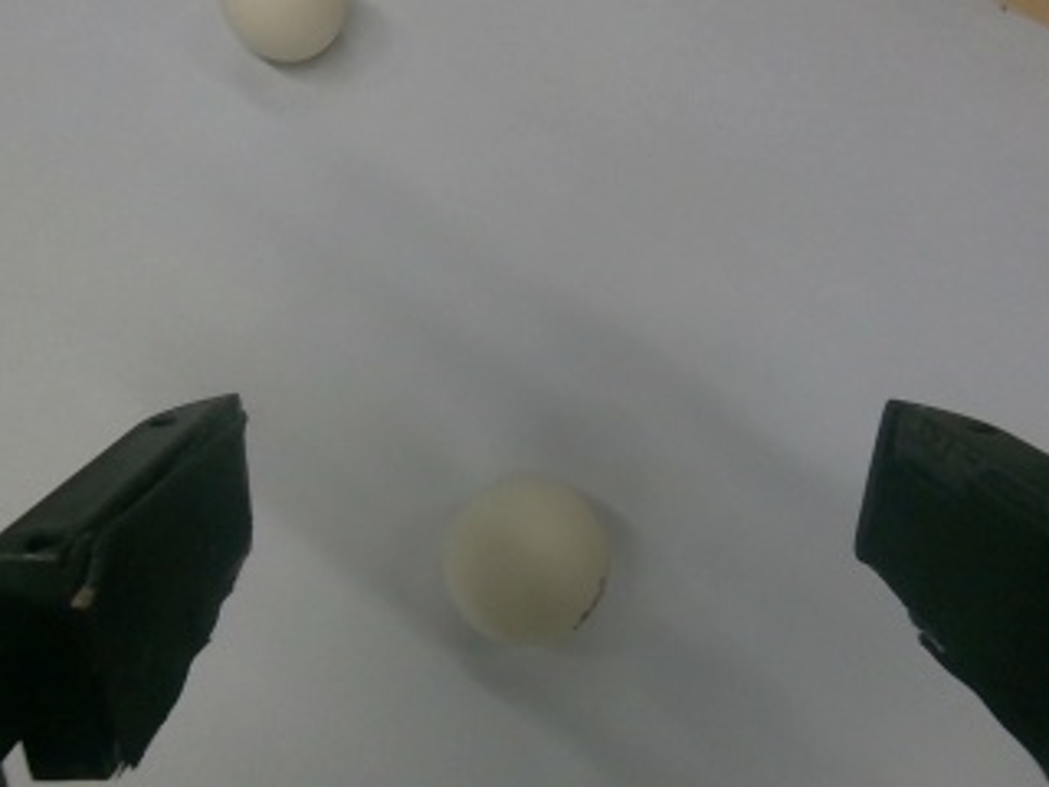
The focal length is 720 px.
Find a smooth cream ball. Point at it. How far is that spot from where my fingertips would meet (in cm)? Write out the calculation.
Where the fingertips would meet: pixel (537, 434), depth ~ 11.2 cm
Smooth cream ball: pixel (526, 562), depth ~ 15.8 cm
Forward = object depth - fingertip depth = 15.8 - 11.2 = 4.6 cm
Right of the fingertips ~ 0.1 cm
Down from the fingertips ~ 3.1 cm
Total distance = sqrt(forward**2 + right**2 + down**2) = sqrt(4.6**2 + 0.1**2 + 3.1**2) = 5.5 cm
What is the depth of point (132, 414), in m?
0.200
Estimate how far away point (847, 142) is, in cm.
24.6
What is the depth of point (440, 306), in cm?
21.7
